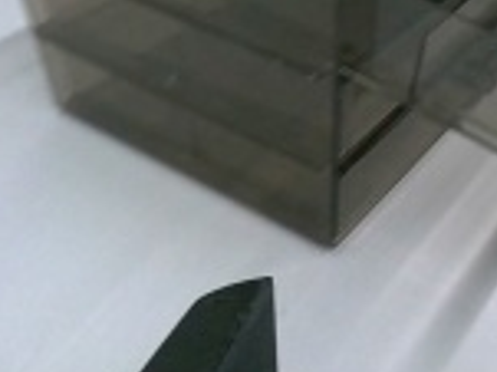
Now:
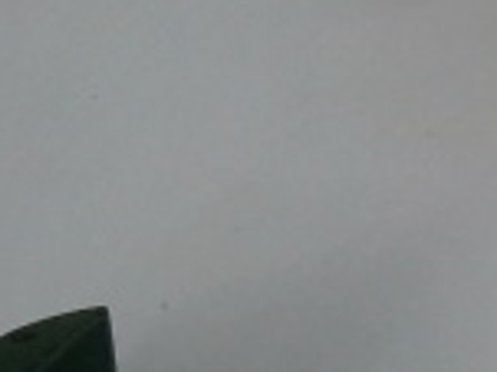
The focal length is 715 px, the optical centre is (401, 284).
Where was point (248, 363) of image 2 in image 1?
out of view
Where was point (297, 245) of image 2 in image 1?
out of view
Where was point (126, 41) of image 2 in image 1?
out of view
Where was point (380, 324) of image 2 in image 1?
out of view
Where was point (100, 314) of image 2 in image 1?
on the gripper
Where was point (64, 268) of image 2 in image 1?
out of view
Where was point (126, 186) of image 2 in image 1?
out of view
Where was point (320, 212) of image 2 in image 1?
out of view
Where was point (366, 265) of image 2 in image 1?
out of view
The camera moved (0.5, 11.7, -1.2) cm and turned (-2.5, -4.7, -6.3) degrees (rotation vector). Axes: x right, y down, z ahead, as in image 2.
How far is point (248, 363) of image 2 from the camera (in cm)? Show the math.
Same point in image 1: out of view, so can't triangulate
Estimated depth: about 14.2 cm
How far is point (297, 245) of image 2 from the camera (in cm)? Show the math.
Same point in image 1: out of view, so can't triangulate
Estimated depth: about 16.2 cm
